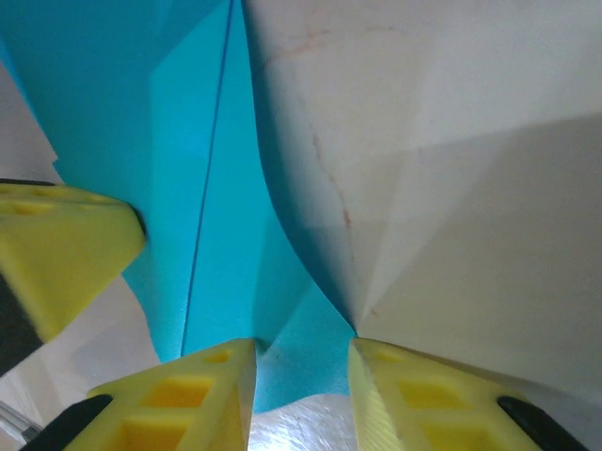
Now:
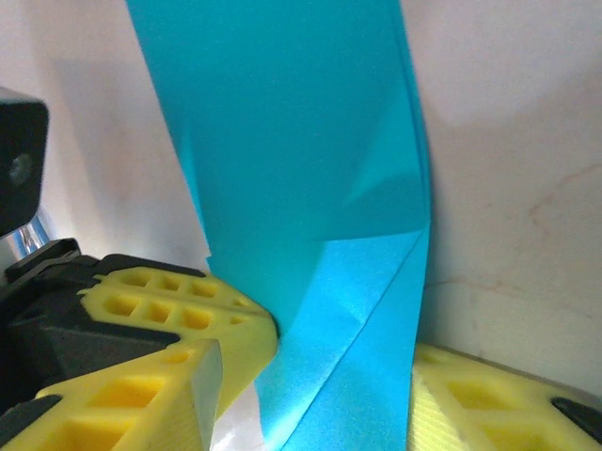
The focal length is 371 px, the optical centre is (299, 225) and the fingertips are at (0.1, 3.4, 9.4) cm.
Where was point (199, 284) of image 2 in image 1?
[46, 189]
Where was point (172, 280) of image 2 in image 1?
[6, 188]
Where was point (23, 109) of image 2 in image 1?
out of view
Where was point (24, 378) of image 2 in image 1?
out of view
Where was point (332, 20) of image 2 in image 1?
out of view
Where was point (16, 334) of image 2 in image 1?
out of view
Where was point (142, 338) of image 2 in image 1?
out of view
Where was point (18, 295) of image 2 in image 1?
out of view
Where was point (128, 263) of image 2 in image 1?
out of view
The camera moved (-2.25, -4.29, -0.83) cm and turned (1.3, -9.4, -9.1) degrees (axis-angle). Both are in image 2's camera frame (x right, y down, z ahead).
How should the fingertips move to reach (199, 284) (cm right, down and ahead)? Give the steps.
Same point in image 1: (46, 189)
Lens distortion: small
With the camera's turn undone = (46, 189) rotated by (-1.3, 9.4, 9.1) degrees = (134, 169)
Parallax in y = 169 - 284 = -115 px
Pixels from centre = 169 - 225 = -56 px
Depth = (focal length · move down - pixels from centre · move ahead) / parallax = (371 · (-4.29) - (-56) · (-0.83)) / (-115) = (-1591.59 - 46.48) / (-115) = -1638.07 / (-115) = 14.2 cm
Right of the camera = (x - centre x) · depth / focal length = (199 - 299) · 14.2 / 371 = -3.8 cm
Down from the camera = (y - centre y) · depth / focal length = (284 - 225) · 14.2 / 371 = 2.3 cm
From the fingertips = (right, down, depth) - fingertips = (-3.8, 2.3, 14.2) - (0.1, 3.4, 9.4) = (-3.9, -1.1, 4.8) cm
Would closing now pinch that exact spot? no
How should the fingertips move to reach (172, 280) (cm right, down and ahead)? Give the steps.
Same point in image 1: (6, 188)
Lens distortion: small
With the camera's turn undone = (6, 188) rotated by (-1.3, 9.4, 9.1) degrees = (102, 163)
Parallax in y = 163 - 280 = -117 px
Pixels from centre = 163 - 225 = -62 px
Depth = (focal length · move down - pixels from centre · move ahead) / parallax = (371 · (-4.29) - (-62) · (-0.83)) / (-117) = (-1591.59 - 51.46) / (-117) = -1643.05 / (-117) = 14.0 cm
Right of the camera = (x - centre x) · depth / focal length = (172 - 299) · 14.0 / 371 = -4.8 cm
Down from the camera = (y - centre y) · depth / focal length = (280 - 225) · 14.0 / 371 = 2.1 cm
From the fingertips = (right, down, depth) - fingertips = (-4.8, 2.1, 14.0) - (0.1, 3.4, 9.4) = (-4.9, -1.3, 4.6) cm
Would closing now pinch that exact spot? no
